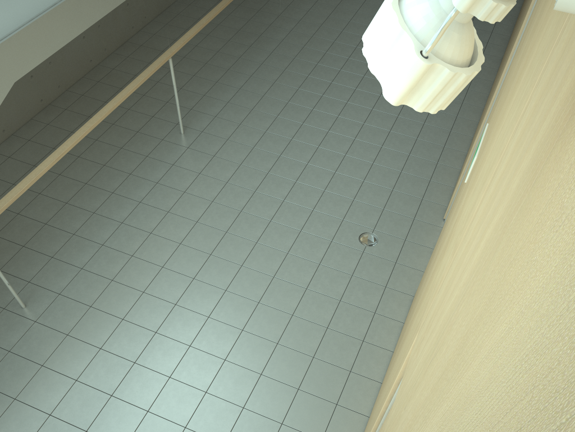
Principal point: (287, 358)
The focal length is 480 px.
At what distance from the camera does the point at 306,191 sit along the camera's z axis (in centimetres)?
496

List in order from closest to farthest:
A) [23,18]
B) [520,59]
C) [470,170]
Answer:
[520,59] < [470,170] < [23,18]

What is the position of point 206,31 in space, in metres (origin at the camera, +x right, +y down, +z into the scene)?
(-1.11, -4.50, 6.58)

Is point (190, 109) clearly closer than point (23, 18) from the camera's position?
No

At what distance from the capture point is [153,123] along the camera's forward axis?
17.9 feet

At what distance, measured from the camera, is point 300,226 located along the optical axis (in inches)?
184

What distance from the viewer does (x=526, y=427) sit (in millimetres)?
259

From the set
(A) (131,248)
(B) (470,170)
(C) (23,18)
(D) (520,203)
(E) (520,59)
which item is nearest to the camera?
(D) (520,203)

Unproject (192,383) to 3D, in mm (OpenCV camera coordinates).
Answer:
(-744, 195, 3750)

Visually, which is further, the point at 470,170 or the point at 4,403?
the point at 4,403

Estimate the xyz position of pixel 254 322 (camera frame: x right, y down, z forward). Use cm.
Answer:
(-28, -31, 408)

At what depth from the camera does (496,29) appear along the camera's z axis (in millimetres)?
6892

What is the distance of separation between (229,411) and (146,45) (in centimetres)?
549

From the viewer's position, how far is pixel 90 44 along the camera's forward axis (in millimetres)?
5838

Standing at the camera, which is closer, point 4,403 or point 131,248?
point 4,403

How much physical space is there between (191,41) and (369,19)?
8.54 feet

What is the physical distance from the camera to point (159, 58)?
4.60 metres

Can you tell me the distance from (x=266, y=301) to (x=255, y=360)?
2.03 feet

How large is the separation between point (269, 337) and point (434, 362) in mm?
3235

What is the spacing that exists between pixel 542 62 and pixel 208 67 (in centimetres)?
626

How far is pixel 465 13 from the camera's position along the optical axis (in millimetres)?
437

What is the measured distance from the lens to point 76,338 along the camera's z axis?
393 centimetres

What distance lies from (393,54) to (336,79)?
6513mm
